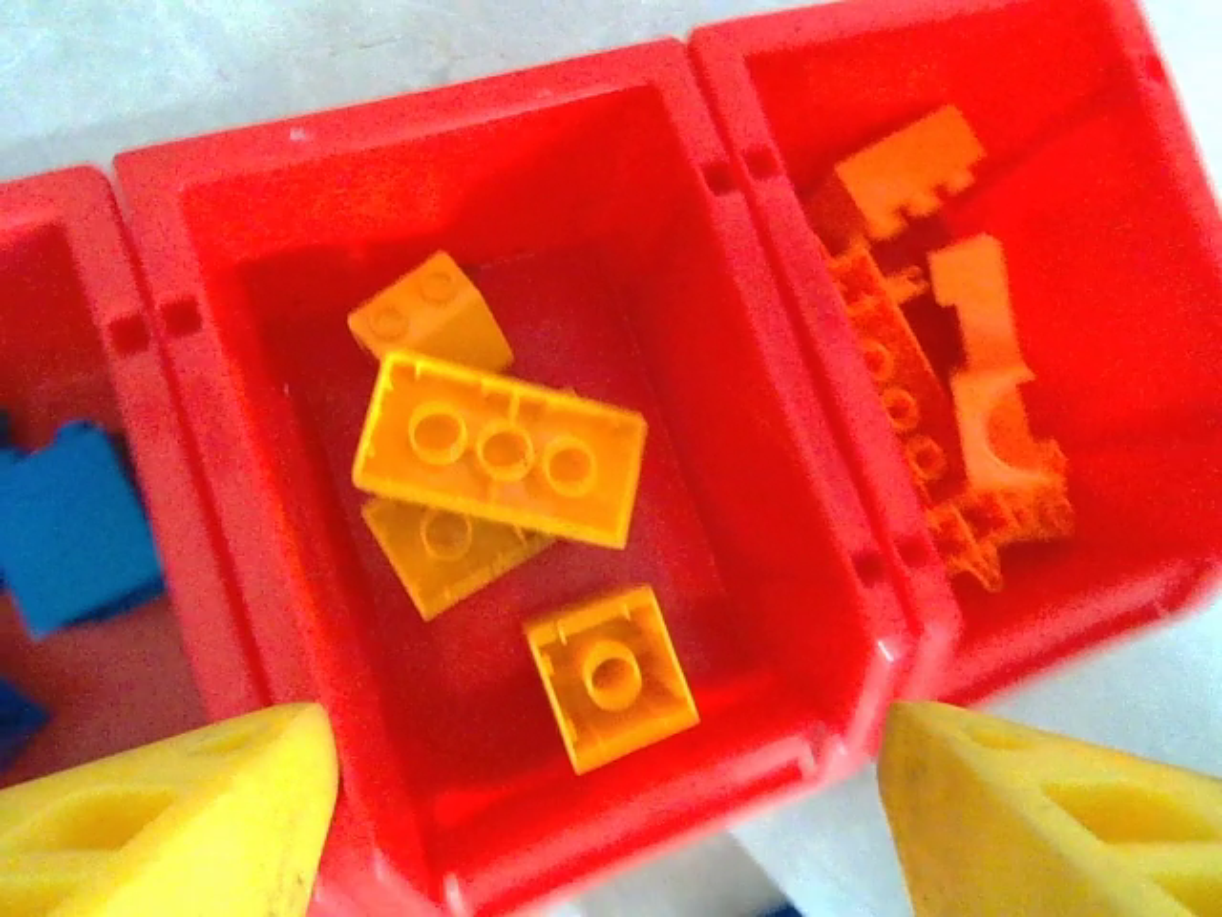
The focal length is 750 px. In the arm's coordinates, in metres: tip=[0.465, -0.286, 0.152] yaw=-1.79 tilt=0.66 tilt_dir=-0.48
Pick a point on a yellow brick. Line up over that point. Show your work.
Yellow brick: pixel (434, 314)
Where the gripper would land: (533, 677)
Error right in the image ≈ -0.025 m
Error up in the image ≈ 0.091 m
Image right, in the arm's axes = (cos(yaw), sin(yaw)) = (cos(-1.79), sin(-1.79)) = (-0.217, -0.976)
Image up, in the arm's axes = (-sin(yaw), cos(yaw)) = (0.976, -0.217)
Move = error right × image right + error up × image up = -0.025 × (-0.217, -0.976) + 0.091 × (0.976, -0.217) = (0.094, 0.005) m
Goal = tip + move = (0.465, -0.286) + (0.094, 0.005) = (0.559, -0.281) m
Distance to move = √(0.094² + 0.005²) = 0.094 m
Lined up before moving (within 0.02 m)? 0.094 ≥ 0.02, so no
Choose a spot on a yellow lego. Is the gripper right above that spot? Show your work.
Yellow lego: pixel (604, 654)
Where the gripper would land: (533, 677)
Error right in the image ≈ 0.016 m
Error up in the image ≈ 0.005 m
Image right, in the arm's axes = (cos(yaw), sin(yaw)) = (cos(-1.79), sin(-1.79)) = (-0.217, -0.976)
Image up, in the arm's axes = (-sin(yaw), cos(yaw)) = (0.976, -0.217)
Move = error right × image right + error up × image up = 0.016 × (-0.217, -0.976) + 0.005 × (0.976, -0.217) = (0.001, -0.017) m
Goal = tip + move = (0.465, -0.286) + (0.001, -0.017) = (0.466, -0.303) m
Distance to move = √(0.001² + (-0.017)²) = 0.017 m
Lined up (within 0.02 m)? 0.017 < 0.02, so yes
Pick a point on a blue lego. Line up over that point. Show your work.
Blue lego: pixel (79, 554)
Where the gripper would land: (533, 677)
Error right in the image ≈ -0.105 m
Error up in the image ≈ 0.029 m
Image right, in the arm's axes = (cos(yaw), sin(yaw)) = (cos(-1.79), sin(-1.79)) = (-0.217, -0.976)
Image up, in the arm's axes = (-sin(yaw), cos(yaw)) = (0.976, -0.217)
Move = error right × image right + error up × image up = -0.105 × (-0.217, -0.976) + 0.029 × (0.976, -0.217) = (0.051, 0.096) m
Goal = tip + move = (0.465, -0.286) + (0.051, 0.096) = (0.516, -0.190) m
Distance to move = √(0.051² + 0.096²) = 0.109 m
Lined up before moving (within 0.02 m)? 0.109 ≥ 0.02, so no
